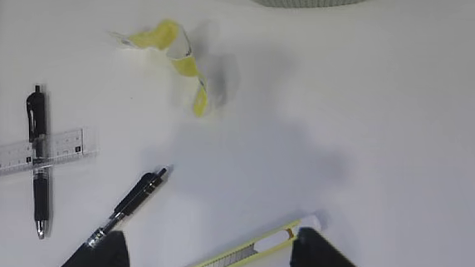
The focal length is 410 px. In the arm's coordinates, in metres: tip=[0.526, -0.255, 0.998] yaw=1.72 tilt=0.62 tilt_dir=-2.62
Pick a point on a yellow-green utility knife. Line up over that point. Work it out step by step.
Yellow-green utility knife: pixel (276, 239)
Going straight down, the gripper lands at: (269, 221)
Gap right in the picture ≈ 0.006 m
Gap up in the picture ≈ -0.013 m
Picture right, in the arm's axes = (cos(yaw), sin(yaw)) = (cos(1.72), sin(1.72)) = (-0.149, 0.989)
Picture up, in the arm's axes = (-sin(yaw), cos(yaw)) = (-0.989, -0.149)
Move = gap right · picture right + gap up · picture up = 0.006 · (-0.149, 0.989) + (-0.013) · (-0.989, -0.149) = (0.012, 0.008) m
Goal = tip + move = (0.526, -0.255) + (0.012, 0.008) = (0.538, -0.247) m
Distance to move = √(0.012² + 0.008²) = 0.014 m
Lined up before the move (within 0.02 m)? 0.014 < 0.02, so yes
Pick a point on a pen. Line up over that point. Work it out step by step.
Pen: pixel (36, 115)
Going straight down, the gripper lands at: (269, 221)
Gap right in the picture ≈ -0.217 m
Gap up in the picture ≈ 0.102 m
Picture right, in the arm's axes = (cos(yaw), sin(yaw)) = (cos(1.72), sin(1.72)) = (-0.149, 0.989)
Picture up, in the arm's axes = (-sin(yaw), cos(yaw)) = (-0.989, -0.149)
Move = gap right · picture right + gap up · picture up = -0.217 · (-0.149, 0.989) + 0.102 · (-0.989, -0.149) = (-0.069, -0.230) m
Goal = tip + move = (0.526, -0.255) + (-0.069, -0.230) = (0.457, -0.485) m
Distance to move = √((-0.069)² + (-0.230)²) = 0.240 m
Lined up before the move (within 0.02 m)? 0.240 ≥ 0.02, so no
